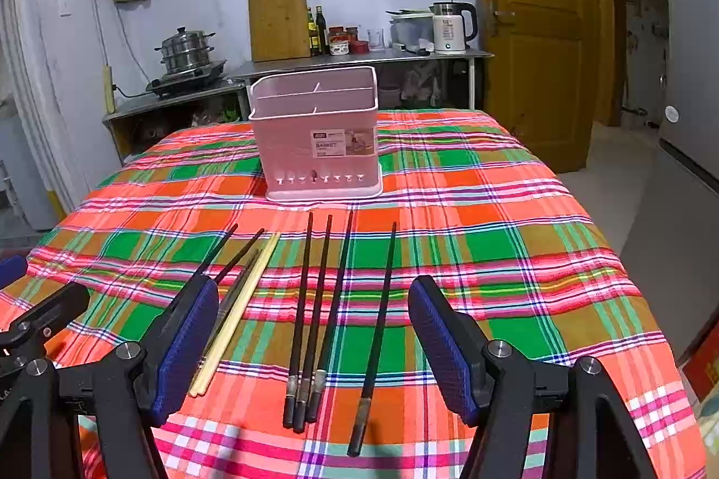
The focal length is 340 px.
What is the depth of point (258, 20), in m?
1.641
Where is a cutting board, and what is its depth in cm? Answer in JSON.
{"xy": [277, 6], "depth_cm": 158.9}
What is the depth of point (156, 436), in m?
0.169
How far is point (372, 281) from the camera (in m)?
0.282
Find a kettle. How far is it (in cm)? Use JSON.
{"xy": [452, 38], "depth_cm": 126.5}
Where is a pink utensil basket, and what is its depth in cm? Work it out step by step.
Position in the image: (314, 123)
Endpoints: (255, 138), (376, 131)
Size in the image = √((376 - 255)² + (138 - 131)²) = 121 px
Actual size ≈ 13.9 cm
Depth = focal length · actual size / size in the image = 340 · 13.9 / 121 = 39.1 cm
